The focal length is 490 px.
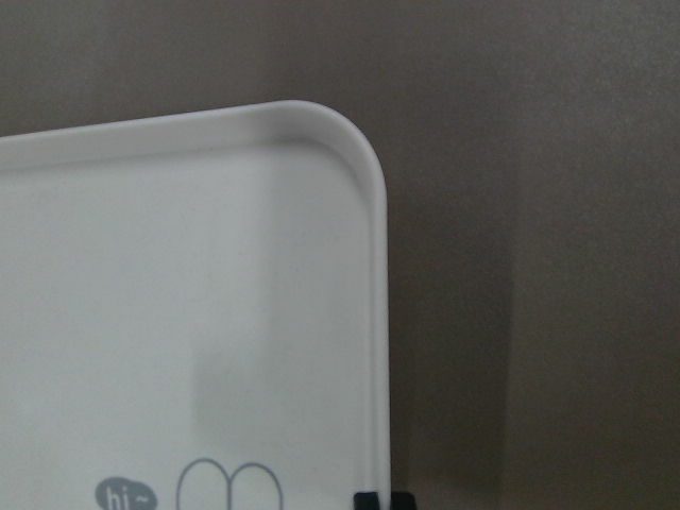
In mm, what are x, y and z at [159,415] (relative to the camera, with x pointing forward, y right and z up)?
(193, -71, -64)

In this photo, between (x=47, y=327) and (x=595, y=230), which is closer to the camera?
(x=595, y=230)

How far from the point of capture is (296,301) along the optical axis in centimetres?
18.5

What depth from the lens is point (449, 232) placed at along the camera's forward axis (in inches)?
7.04

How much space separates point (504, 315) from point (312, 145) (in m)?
0.09

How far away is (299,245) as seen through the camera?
0.613 feet

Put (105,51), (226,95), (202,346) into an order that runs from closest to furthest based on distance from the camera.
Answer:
(202,346) < (226,95) < (105,51)

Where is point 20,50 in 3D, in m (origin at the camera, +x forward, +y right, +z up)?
(0.256, -0.168, 0.106)

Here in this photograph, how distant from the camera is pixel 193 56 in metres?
0.23

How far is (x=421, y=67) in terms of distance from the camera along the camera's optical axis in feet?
0.63

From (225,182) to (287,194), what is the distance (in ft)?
0.09

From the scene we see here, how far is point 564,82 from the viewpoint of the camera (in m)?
0.17

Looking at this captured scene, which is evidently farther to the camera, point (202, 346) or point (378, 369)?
point (202, 346)

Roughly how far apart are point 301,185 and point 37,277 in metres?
0.13

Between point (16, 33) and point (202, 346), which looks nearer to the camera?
point (202, 346)

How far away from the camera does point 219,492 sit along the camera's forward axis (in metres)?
0.18

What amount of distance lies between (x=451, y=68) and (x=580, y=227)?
77 mm

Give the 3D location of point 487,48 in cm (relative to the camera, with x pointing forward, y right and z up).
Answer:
(18.5, 5.5, 7.7)

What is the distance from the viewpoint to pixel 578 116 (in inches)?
6.74

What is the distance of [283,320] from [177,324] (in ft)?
0.15

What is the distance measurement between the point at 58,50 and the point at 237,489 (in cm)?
22.8

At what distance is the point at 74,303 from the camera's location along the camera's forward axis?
0.21m

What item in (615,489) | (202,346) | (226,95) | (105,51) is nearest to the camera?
(615,489)
